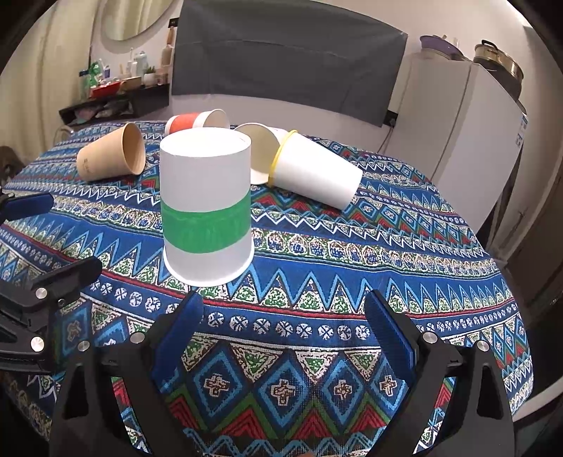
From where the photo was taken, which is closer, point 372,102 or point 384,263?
point 384,263

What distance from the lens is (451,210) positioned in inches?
12.57

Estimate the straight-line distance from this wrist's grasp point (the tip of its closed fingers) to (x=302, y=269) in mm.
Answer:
44

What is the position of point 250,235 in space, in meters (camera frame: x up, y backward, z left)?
(-0.001, -0.153, 0.022)

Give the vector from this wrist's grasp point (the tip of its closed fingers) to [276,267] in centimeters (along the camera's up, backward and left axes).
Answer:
(1.1, -3.8, 0.5)

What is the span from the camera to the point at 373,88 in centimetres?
83.6

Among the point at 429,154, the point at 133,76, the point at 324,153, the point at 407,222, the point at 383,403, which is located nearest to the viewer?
the point at 383,403

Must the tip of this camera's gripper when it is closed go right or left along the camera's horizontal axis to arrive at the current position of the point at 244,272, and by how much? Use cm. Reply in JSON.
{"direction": "left", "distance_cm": 2.8}

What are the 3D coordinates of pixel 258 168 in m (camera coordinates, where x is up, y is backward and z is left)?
(0.081, -0.259, 0.027)

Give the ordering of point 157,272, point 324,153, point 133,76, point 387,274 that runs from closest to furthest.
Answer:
1. point 157,272
2. point 387,274
3. point 324,153
4. point 133,76

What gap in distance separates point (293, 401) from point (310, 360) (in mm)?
29

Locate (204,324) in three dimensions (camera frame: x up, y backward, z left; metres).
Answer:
(-0.056, -0.121, 0.047)

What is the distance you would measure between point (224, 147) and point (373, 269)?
6.30 inches

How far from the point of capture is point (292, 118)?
0.983 m

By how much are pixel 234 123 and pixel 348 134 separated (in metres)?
0.603

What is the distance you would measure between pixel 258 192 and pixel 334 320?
0.164 metres

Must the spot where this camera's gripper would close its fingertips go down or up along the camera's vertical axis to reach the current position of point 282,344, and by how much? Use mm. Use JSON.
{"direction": "down", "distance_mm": 31}

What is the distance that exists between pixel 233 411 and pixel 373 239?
201 millimetres

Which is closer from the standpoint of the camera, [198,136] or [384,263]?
[198,136]

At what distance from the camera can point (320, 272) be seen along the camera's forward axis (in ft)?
0.561

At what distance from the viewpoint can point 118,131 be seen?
0.178 m

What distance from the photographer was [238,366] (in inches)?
4.12

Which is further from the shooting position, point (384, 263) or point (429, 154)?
point (429, 154)

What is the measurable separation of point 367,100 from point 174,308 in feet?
3.836

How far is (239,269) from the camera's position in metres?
0.152

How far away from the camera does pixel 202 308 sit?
0.347 feet

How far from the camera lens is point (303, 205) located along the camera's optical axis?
0.239 metres
